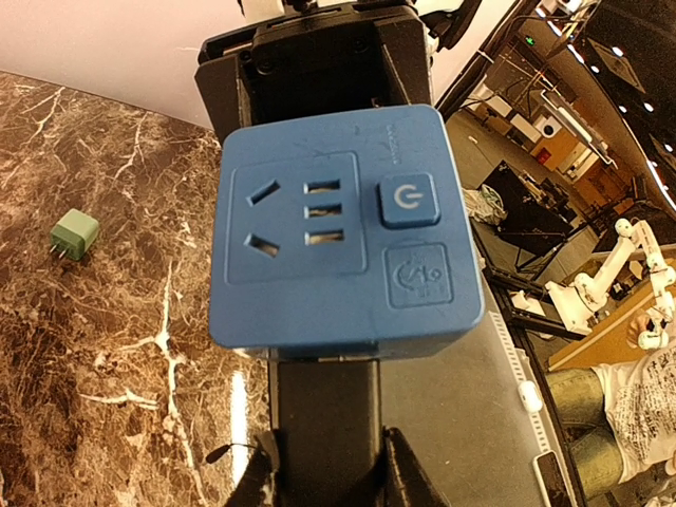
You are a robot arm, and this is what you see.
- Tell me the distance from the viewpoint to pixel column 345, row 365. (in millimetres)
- about 81 millimetres
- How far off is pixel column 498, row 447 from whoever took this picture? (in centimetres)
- about 43.8 centimetres
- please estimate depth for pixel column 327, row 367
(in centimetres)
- about 8.1 centimetres
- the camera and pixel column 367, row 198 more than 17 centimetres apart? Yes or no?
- no
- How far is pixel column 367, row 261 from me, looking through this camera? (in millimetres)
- about 73 millimetres
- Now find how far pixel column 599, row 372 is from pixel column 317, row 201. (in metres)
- about 1.092 metres
